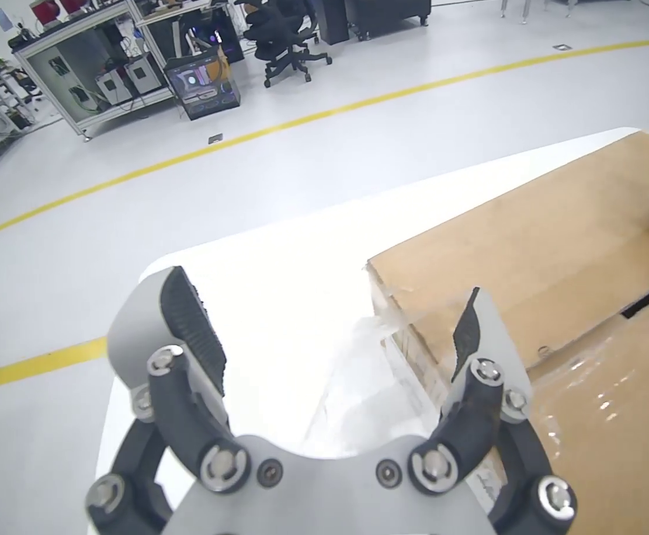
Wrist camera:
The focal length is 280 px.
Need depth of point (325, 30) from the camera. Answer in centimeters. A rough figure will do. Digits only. 298
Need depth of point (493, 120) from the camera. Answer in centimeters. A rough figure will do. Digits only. 166
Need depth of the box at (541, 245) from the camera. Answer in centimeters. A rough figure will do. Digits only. 20
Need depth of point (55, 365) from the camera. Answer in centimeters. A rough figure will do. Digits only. 117
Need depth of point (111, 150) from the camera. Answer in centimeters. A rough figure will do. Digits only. 243
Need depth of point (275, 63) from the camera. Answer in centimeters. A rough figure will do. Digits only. 263
